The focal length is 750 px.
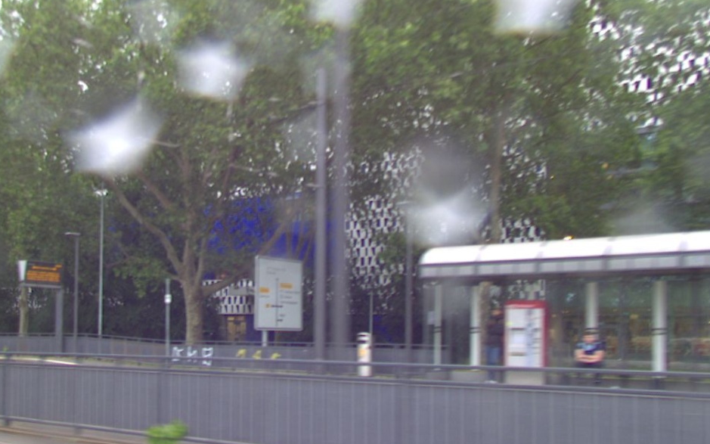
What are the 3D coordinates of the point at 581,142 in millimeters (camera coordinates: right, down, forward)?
(10183, -3373, 36960)

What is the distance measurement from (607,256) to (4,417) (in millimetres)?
12202

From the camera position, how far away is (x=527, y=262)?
17.2m

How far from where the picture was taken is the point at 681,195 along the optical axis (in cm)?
2698

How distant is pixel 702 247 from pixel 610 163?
21334 millimetres

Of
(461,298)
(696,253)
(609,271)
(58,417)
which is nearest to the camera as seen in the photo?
(58,417)

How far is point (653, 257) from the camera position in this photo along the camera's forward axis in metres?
16.0

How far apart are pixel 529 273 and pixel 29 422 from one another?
1304 centimetres

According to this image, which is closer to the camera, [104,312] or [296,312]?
[296,312]

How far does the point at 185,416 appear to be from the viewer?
744 cm

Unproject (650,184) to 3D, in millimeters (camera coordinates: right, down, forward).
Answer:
(9412, -1077, 26305)

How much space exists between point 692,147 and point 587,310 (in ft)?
32.5

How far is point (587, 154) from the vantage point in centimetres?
3683

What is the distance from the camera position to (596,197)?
32935 millimetres

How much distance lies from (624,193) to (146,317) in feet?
111

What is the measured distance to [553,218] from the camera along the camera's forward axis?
40.3 m

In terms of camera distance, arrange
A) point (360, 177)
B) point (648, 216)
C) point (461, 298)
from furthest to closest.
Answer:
point (360, 177), point (461, 298), point (648, 216)

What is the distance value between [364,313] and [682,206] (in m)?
22.8

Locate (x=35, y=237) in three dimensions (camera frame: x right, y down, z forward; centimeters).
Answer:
(-1658, 68, 3762)

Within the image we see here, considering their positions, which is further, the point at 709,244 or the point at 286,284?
the point at 286,284

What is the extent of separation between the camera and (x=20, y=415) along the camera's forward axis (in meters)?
8.82

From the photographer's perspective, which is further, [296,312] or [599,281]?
[296,312]

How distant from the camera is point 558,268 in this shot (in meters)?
16.8
